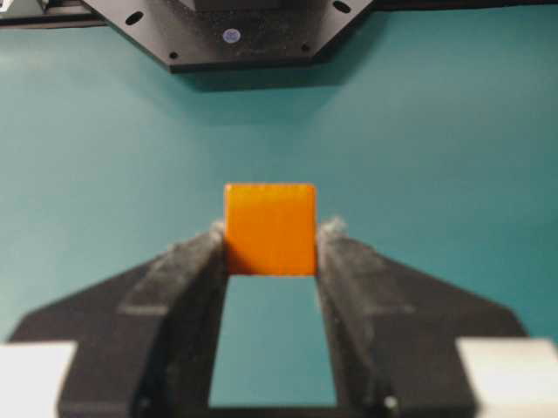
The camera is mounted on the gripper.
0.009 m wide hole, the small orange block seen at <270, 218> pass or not No
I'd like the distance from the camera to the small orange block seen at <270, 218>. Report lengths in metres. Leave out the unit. 0.145
